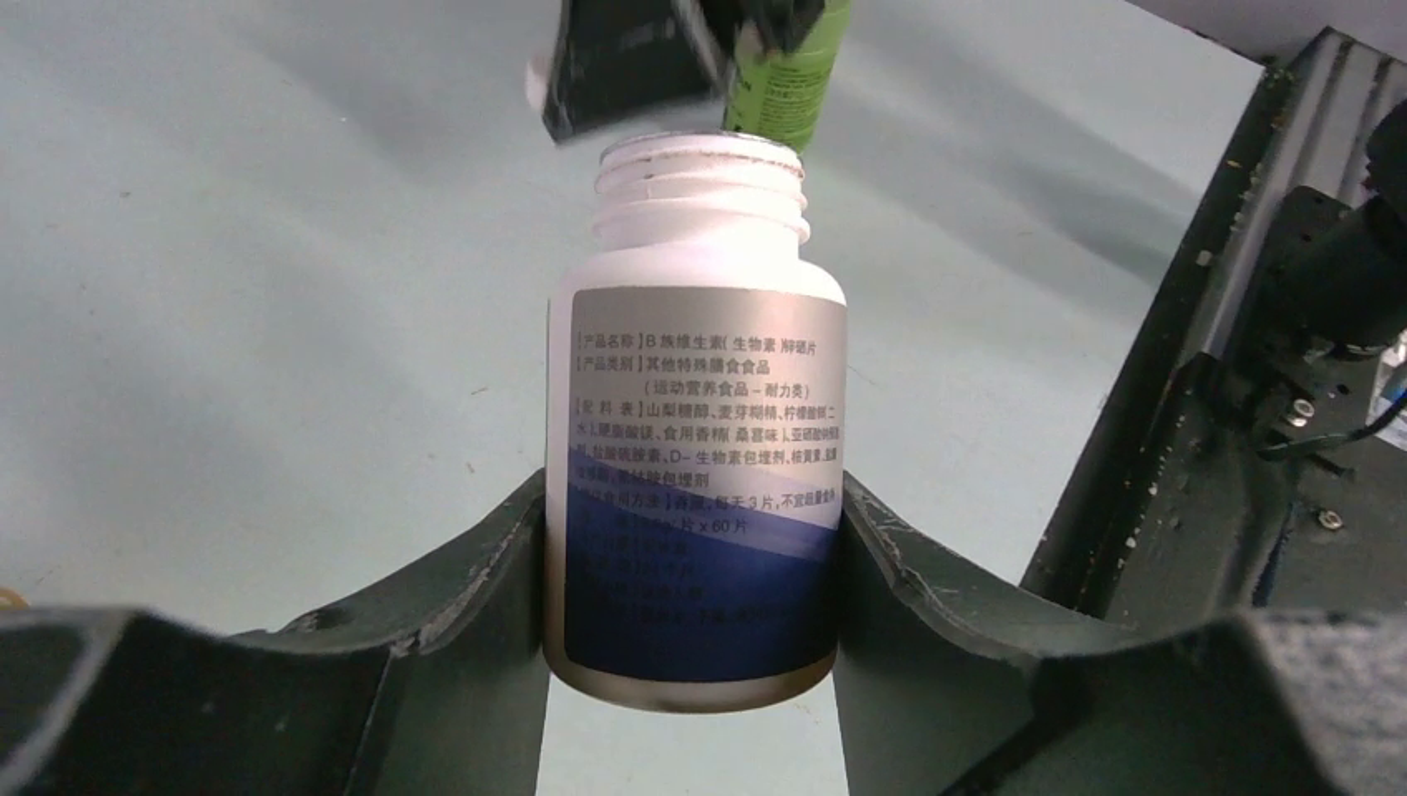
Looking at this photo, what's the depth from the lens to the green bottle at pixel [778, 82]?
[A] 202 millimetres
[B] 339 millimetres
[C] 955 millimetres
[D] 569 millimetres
[B]
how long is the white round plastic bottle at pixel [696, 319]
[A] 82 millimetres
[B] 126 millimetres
[A]
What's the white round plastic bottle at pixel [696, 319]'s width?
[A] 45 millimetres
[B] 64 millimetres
[A]
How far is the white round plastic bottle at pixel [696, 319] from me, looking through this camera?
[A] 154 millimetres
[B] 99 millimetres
[B]
